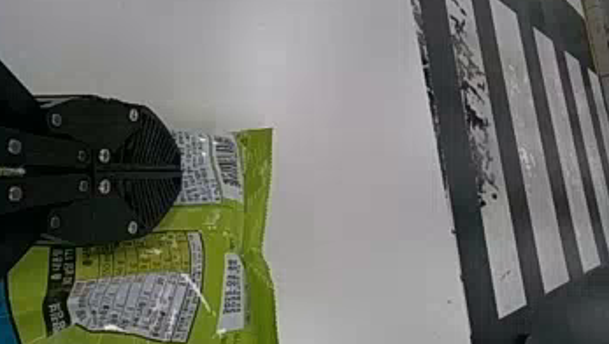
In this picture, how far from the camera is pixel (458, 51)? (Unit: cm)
237.7 cm
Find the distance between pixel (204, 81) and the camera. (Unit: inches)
11.3 in
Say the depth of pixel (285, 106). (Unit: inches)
13.2 in
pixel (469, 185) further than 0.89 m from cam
Yes
